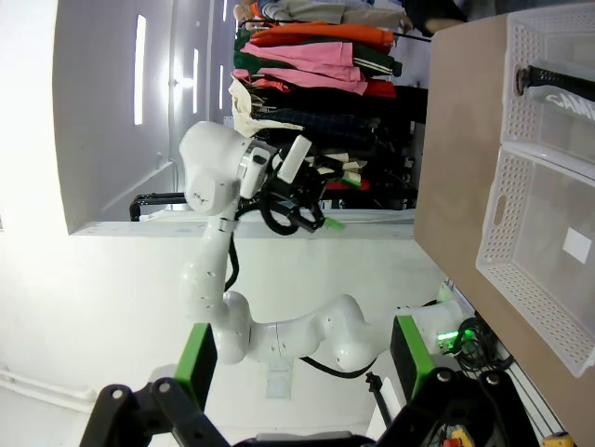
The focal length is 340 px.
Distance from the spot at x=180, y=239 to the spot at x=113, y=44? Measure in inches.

69.5

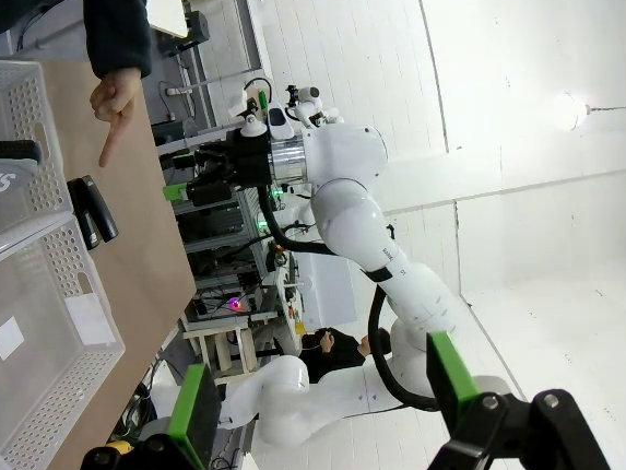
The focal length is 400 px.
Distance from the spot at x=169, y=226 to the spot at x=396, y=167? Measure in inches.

125.7

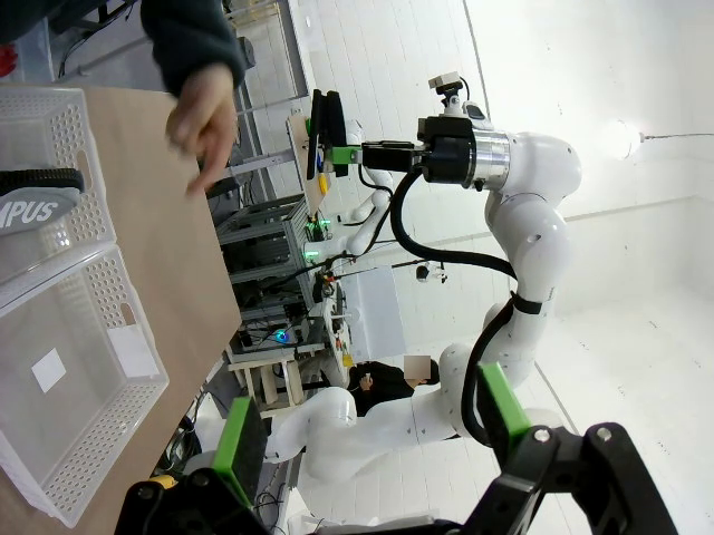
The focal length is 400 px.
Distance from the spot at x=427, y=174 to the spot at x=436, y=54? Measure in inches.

131.7

